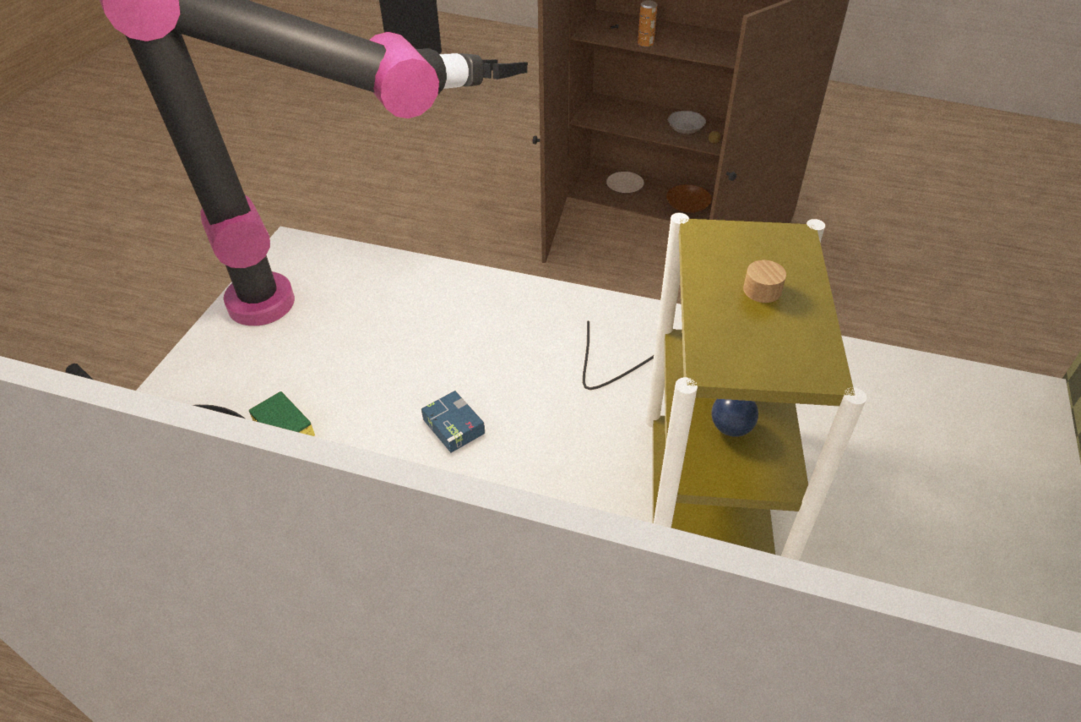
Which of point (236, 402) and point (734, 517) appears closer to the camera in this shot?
point (734, 517)

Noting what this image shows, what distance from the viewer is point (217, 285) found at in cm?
283.5

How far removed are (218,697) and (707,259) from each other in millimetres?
843

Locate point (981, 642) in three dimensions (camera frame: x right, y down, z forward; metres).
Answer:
(0.249, 0.159, 0.456)

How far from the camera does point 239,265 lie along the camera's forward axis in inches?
53.97

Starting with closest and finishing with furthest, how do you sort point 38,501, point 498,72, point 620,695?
1. point 620,695
2. point 38,501
3. point 498,72

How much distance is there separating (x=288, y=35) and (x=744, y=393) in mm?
808

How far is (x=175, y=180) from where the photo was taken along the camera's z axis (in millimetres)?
3290

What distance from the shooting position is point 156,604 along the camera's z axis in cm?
86.4

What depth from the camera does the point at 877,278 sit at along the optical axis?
281.0cm

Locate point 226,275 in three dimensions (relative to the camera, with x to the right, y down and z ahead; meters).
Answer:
(-1.113, -0.304, 2.873)

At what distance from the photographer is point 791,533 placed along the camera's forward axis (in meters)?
0.986

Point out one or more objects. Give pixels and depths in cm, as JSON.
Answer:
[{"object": "cylinder", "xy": [764, 281], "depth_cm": 88.7}, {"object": "ball", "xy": [735, 416], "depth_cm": 97.4}]

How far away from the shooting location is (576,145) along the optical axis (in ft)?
10.137

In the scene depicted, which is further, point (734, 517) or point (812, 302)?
point (734, 517)

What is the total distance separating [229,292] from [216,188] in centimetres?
25.4

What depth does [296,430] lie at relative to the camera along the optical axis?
1.252 metres

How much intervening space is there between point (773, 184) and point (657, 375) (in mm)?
1643
